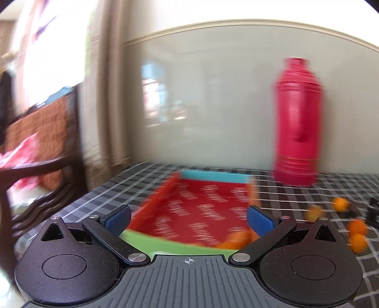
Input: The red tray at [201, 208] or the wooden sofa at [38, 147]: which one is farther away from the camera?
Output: wooden sofa
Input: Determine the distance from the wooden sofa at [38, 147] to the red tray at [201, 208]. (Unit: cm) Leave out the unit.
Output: 100.1
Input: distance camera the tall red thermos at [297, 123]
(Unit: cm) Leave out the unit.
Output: 36.2
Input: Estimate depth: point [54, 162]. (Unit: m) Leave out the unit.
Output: 0.529
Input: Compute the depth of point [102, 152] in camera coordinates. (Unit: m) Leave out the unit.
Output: 0.614
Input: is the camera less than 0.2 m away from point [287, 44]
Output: no
